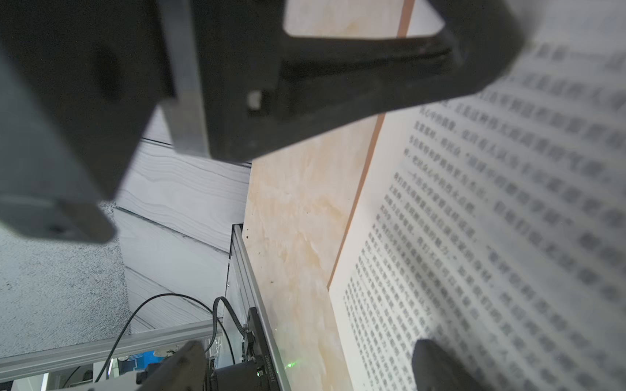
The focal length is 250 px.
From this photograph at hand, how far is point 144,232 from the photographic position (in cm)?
45.8

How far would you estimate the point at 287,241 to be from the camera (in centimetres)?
27.5

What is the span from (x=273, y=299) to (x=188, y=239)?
273mm

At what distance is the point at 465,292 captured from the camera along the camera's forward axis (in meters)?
0.106

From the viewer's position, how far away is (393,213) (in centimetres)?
14.2

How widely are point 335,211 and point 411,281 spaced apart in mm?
79

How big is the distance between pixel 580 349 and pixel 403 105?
0.089m

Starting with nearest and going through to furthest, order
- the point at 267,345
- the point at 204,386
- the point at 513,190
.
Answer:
the point at 513,190, the point at 204,386, the point at 267,345

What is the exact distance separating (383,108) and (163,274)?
57.7 centimetres

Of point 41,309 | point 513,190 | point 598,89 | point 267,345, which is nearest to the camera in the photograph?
point 598,89

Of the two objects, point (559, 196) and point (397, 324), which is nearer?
point (559, 196)

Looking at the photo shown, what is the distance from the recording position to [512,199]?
0.294 feet

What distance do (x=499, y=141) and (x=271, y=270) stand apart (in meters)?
0.284

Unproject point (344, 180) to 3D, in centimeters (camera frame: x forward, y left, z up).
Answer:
(18.4, -2.3, 1.0)

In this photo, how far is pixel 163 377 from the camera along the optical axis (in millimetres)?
69

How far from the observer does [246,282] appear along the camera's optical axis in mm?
409

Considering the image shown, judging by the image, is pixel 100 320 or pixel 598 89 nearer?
pixel 598 89

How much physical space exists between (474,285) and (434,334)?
0.033 meters

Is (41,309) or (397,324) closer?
(397,324)

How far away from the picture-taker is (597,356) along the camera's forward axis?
0.240ft

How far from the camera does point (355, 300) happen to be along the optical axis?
0.171 meters

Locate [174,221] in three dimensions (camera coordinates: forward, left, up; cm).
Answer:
(46.5, 26.6, -4.6)

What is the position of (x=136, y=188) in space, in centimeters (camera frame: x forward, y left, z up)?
(41.9, 30.5, 1.2)
